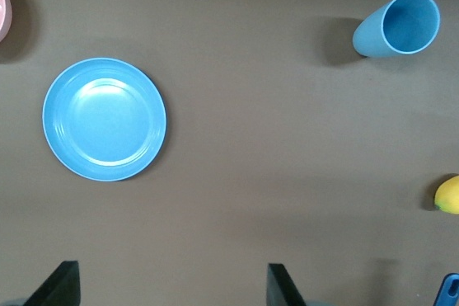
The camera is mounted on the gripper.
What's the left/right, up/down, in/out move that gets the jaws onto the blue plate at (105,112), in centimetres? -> 13.9 centimetres to the left, 8.7 centimetres up, 37.9 centimetres forward
